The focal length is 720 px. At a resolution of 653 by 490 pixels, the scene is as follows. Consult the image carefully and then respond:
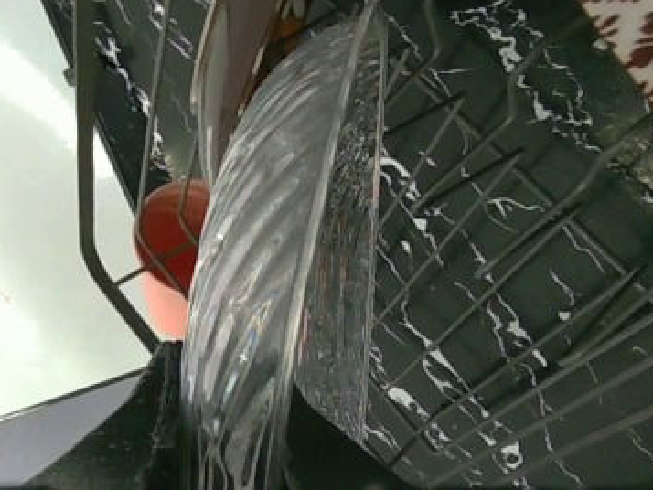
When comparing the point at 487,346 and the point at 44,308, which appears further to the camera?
the point at 44,308

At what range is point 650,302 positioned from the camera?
0.305 m

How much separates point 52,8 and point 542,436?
44.7cm

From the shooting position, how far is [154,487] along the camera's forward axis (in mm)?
73

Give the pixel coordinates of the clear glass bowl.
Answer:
(280,258)

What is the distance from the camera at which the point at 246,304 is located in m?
0.114

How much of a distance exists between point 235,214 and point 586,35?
0.636 ft

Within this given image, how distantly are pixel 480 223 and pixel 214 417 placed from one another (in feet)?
0.852

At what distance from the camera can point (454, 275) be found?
37.9 centimetres

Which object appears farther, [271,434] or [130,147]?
[130,147]

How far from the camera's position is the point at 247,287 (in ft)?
0.379

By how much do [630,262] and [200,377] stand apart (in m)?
0.236

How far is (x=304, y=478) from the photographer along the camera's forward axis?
0.078 meters

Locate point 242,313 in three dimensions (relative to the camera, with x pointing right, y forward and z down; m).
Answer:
(-0.014, 0.114, 0.011)

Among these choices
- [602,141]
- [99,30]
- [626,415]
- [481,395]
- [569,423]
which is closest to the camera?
[602,141]

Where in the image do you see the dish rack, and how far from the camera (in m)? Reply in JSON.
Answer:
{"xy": [498, 238], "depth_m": 0.346}

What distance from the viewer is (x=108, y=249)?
23.33 inches

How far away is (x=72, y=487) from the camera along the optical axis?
71mm

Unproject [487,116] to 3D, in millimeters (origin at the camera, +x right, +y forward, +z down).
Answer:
(67, 317, -55)
